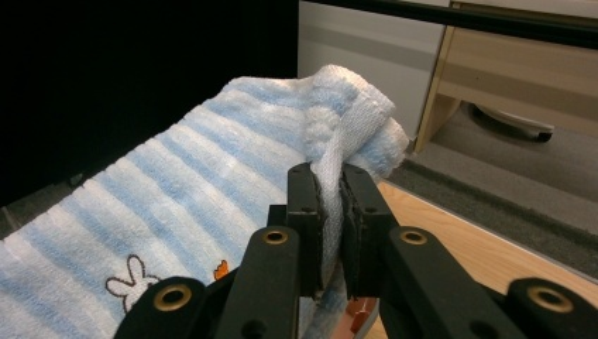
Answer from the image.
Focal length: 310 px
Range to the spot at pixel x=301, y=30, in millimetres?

1498 mm

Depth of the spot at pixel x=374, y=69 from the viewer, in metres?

1.376 m

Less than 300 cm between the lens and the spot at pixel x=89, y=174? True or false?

true

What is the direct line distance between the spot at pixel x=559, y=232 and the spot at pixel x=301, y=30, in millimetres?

1369 mm

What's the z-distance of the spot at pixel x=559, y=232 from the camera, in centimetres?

112.3 cm

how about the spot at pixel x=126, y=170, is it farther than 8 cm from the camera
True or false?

true

